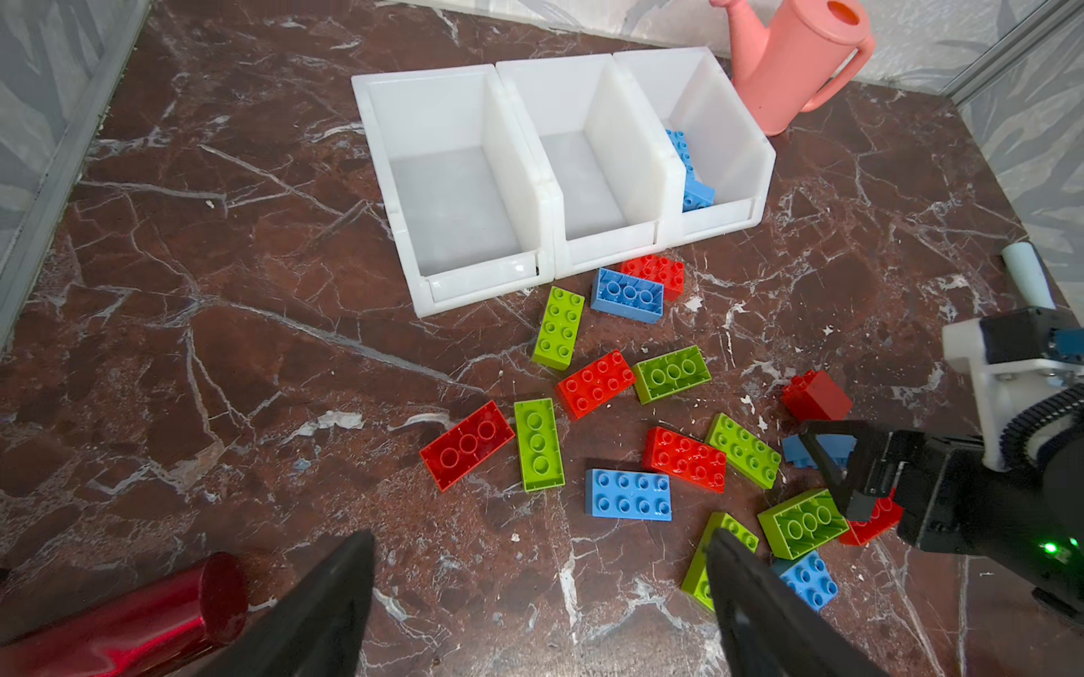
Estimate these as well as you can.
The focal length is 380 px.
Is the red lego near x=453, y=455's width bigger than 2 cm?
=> Yes
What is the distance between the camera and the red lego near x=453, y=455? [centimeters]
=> 28 cm
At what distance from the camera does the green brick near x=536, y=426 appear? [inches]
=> 12 in
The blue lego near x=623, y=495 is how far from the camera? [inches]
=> 11 in
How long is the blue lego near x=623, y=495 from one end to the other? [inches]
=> 3 in
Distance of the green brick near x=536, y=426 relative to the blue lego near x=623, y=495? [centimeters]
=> 8 cm
